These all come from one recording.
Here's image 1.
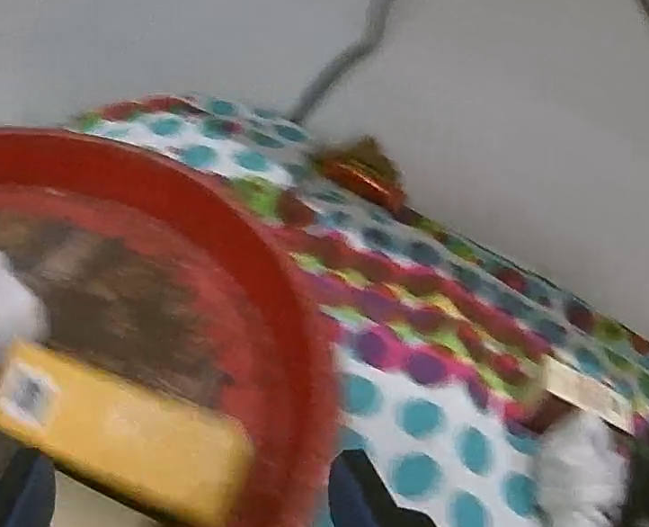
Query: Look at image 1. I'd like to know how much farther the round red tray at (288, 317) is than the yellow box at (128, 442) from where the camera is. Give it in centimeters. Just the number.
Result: 11
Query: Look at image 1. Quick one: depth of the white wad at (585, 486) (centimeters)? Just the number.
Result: 22
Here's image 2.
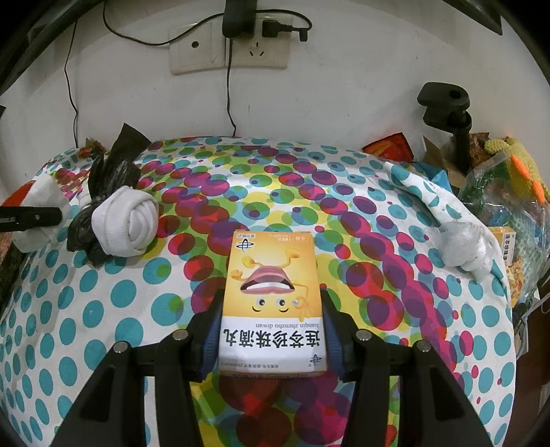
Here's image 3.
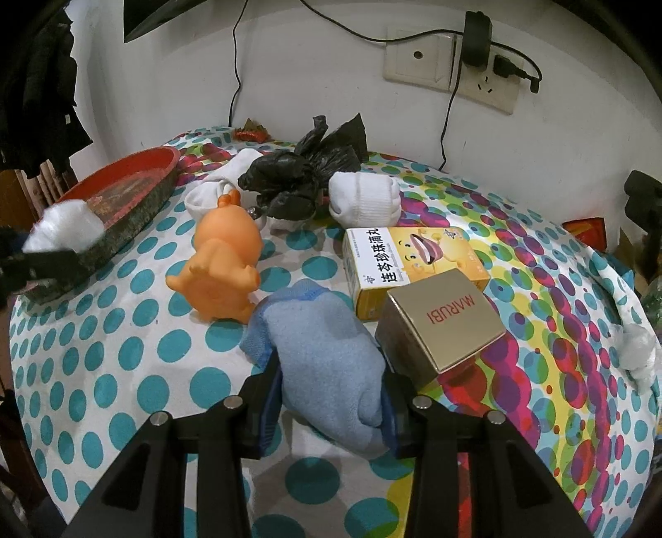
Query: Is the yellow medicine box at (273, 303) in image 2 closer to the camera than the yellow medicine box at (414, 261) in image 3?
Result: yes
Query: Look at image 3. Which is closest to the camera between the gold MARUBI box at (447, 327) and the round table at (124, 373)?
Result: gold MARUBI box
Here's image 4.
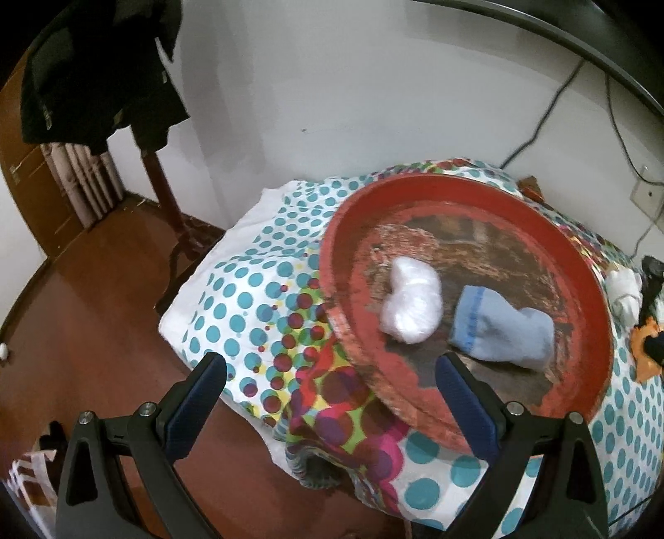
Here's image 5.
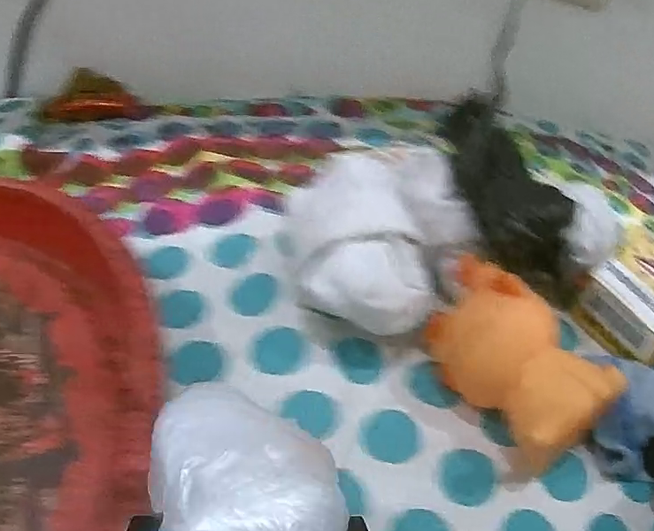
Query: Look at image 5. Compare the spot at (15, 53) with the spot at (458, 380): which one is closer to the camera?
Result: spot at (458, 380)
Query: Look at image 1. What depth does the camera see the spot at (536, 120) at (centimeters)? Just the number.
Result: 35
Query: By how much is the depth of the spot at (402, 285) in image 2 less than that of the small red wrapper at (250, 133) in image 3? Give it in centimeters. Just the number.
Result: 23
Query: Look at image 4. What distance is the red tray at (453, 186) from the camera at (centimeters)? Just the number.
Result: 30
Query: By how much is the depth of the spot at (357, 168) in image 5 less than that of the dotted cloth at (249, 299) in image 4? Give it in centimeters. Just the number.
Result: 11
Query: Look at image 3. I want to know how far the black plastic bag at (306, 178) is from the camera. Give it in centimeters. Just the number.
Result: 15
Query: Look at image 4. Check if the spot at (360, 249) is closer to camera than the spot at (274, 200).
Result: yes
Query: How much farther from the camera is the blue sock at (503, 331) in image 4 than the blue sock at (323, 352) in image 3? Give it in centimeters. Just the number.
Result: 6
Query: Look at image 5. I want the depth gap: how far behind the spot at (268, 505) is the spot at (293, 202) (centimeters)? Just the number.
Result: 15
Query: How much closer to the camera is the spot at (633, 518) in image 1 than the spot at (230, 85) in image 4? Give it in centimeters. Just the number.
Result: 31
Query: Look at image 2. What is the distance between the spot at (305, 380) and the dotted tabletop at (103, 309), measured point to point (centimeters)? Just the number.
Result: 15
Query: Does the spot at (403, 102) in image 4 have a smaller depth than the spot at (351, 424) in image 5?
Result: no
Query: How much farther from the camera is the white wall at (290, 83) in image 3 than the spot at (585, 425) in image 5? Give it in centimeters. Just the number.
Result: 12
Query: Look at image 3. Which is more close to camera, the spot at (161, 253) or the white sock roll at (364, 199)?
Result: white sock roll at (364, 199)
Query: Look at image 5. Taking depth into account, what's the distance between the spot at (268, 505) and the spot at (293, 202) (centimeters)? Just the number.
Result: 17
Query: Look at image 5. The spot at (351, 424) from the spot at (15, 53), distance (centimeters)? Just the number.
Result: 37
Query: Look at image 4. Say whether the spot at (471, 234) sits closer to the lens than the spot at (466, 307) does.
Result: no
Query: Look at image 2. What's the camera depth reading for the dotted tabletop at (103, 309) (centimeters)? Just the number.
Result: 12
